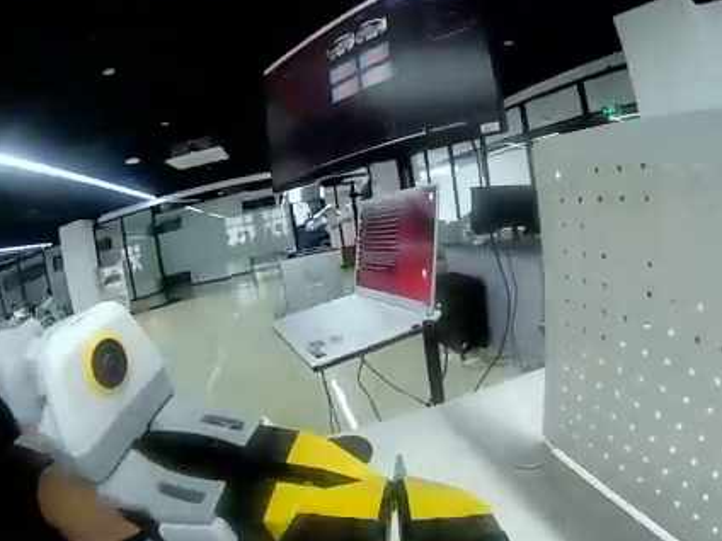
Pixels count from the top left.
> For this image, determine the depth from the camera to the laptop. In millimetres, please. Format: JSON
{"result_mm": 895}
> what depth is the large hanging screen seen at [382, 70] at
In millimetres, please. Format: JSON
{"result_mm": 597}
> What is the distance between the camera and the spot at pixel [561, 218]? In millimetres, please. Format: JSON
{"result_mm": 317}
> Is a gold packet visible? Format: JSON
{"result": false}
